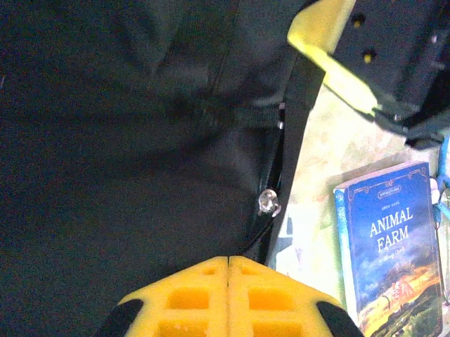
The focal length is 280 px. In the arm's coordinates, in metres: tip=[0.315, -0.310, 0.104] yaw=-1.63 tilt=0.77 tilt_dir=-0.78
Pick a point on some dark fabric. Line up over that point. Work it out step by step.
Dark fabric: at (131, 185)
Spot straight below the gripper: (153, 220)
Offset right in the image ≈ -0.013 m
Offset up in the image ≈ 0.021 m
Image right, in the arm's axes = (cos(yaw), sin(yaw)) = (cos(-1.63), sin(-1.63)) = (-0.059, -0.998)
Image up, in the arm's axes = (-sin(yaw), cos(yaw)) = (0.998, -0.059)
Move = offset right · image right + offset up · image up = -0.013 · (-0.059, -0.998) + 0.021 · (0.998, -0.059) = (0.022, 0.012) m
New position = tip + move = (0.315, -0.310) + (0.022, 0.012) = (0.337, -0.298) m
Distance to move = √(0.022² + 0.012²) = 0.025 m
Lined up already (within 0.02 m)? 0.025 ≥ 0.02, so no
